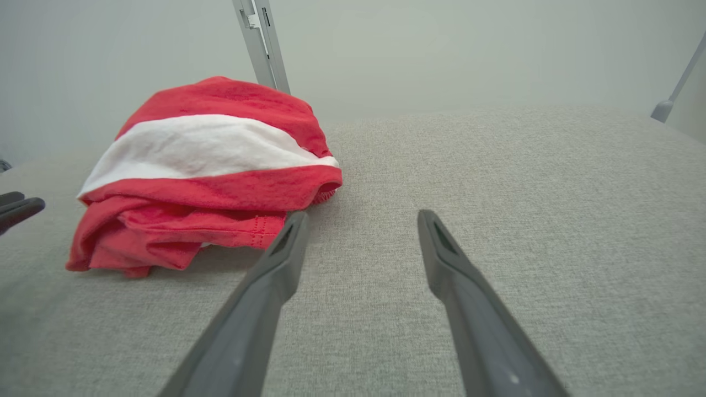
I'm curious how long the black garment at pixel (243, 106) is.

I don't see a black garment.

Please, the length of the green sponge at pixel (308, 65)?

I don't see the green sponge anywhere in the frame.

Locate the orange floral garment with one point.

I don't see the orange floral garment anywhere in the frame.

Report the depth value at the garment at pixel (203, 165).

16.4cm.

